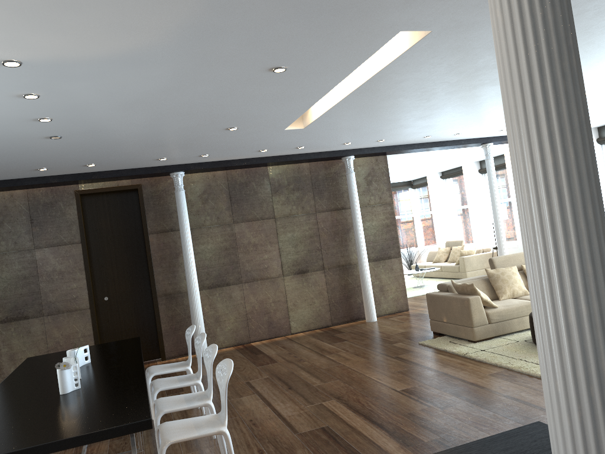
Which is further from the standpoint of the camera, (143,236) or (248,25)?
(143,236)

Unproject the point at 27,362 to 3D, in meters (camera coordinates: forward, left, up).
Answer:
(5.49, 2.88, -1.42)

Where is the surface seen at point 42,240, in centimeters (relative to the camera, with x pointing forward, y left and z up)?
(780, 386, -20)

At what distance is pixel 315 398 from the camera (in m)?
5.25

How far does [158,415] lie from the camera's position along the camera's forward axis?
13.1ft

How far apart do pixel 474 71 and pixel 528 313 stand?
10.8ft

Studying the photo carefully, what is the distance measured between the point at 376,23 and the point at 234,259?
5696 millimetres

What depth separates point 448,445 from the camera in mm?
3750

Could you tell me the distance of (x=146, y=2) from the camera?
2834 mm

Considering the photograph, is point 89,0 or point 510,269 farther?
point 510,269

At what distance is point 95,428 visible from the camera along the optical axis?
291 centimetres

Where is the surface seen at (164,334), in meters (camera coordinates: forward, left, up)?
(8.26, 2.18, -1.70)

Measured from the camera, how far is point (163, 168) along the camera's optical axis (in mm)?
7997

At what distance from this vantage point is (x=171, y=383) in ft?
16.0

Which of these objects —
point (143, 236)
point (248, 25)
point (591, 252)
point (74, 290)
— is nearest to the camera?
point (591, 252)

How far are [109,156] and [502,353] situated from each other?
210 inches

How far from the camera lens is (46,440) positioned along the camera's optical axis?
2.83 meters

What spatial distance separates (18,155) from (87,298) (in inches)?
108

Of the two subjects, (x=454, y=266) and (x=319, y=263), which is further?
(x=454, y=266)

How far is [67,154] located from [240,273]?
3432mm

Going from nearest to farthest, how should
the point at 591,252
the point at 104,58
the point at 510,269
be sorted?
the point at 591,252 → the point at 104,58 → the point at 510,269

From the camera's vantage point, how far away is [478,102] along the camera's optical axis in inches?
262

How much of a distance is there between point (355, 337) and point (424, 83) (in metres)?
4.09
